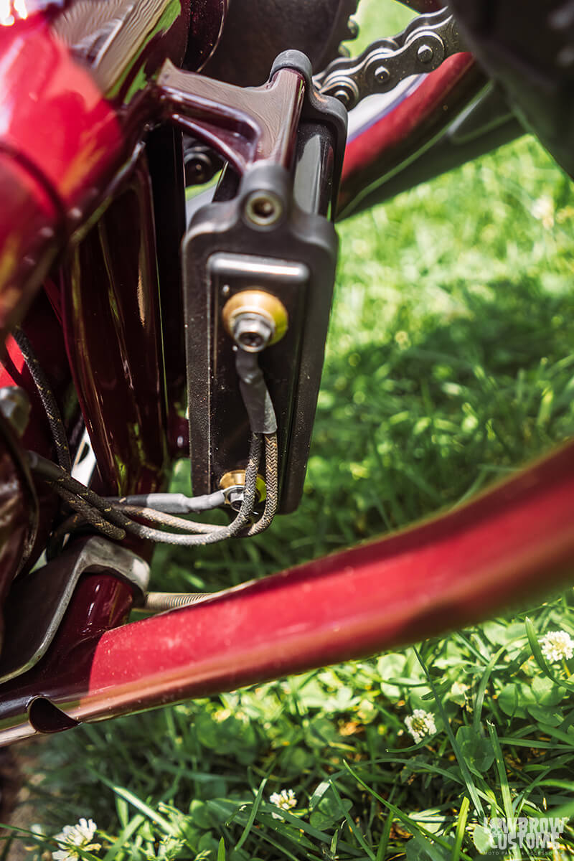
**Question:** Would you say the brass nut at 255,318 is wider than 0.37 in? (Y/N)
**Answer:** Y

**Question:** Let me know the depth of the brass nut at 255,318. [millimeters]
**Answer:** Approximately 320 mm.

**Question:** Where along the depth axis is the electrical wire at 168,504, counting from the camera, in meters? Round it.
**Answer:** It's 0.39 m away.

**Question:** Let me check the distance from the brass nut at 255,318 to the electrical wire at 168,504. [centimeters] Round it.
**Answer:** Around 10 cm.

